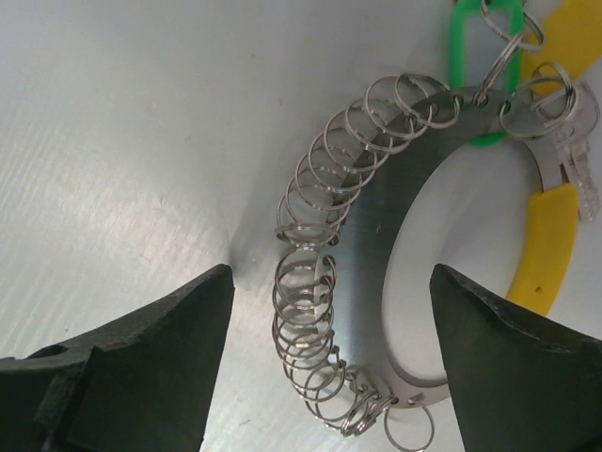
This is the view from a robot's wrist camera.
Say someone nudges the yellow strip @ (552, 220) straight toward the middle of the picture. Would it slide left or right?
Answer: Left.
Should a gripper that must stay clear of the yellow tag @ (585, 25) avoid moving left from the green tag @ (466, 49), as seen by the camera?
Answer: No.
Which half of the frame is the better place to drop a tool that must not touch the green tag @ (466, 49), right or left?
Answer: Left.
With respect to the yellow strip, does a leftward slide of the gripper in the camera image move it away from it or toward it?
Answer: Away from it.
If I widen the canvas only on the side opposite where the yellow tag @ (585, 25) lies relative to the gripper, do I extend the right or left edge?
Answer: Left.
